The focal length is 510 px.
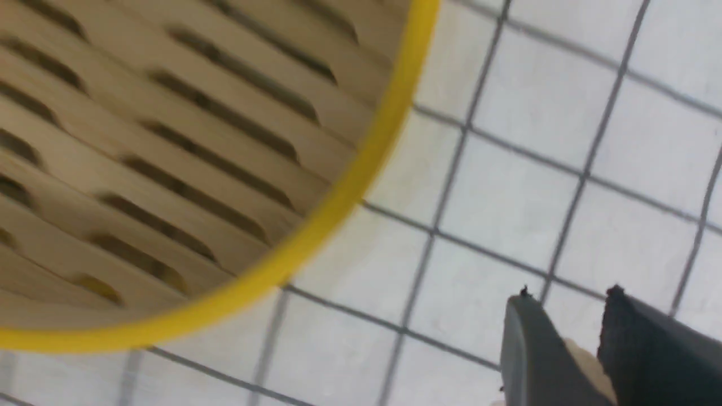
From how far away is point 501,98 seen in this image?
0.191 m

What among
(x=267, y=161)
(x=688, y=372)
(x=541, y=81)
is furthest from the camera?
(x=541, y=81)

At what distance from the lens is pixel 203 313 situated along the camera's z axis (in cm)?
16.3

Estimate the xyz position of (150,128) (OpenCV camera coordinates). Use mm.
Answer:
(-73, -28, 171)

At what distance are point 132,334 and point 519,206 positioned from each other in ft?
0.466

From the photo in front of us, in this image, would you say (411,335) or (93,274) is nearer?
(93,274)

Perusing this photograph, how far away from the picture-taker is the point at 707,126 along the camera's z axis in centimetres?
19.3

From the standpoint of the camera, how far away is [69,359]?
0.202m

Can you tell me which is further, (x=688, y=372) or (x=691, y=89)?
(x=691, y=89)

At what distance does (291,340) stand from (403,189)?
7.3cm

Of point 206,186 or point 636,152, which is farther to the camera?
point 636,152

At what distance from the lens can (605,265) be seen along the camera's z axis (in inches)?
7.80

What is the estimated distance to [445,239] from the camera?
197 mm

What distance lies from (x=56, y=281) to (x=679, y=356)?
178mm

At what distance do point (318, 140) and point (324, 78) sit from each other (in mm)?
21

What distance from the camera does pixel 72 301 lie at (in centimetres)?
17.2

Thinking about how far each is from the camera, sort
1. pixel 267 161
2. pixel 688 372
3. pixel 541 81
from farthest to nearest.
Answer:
1. pixel 541 81
2. pixel 267 161
3. pixel 688 372

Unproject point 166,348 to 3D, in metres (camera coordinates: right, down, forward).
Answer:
(-0.080, 0.053, 0.201)

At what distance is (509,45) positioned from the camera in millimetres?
189

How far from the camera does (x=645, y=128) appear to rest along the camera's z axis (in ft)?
0.633

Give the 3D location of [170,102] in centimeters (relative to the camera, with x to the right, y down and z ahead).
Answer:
(-6.3, -3.5, 16.2)

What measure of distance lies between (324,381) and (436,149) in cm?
10.1

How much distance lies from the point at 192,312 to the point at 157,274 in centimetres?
2.4
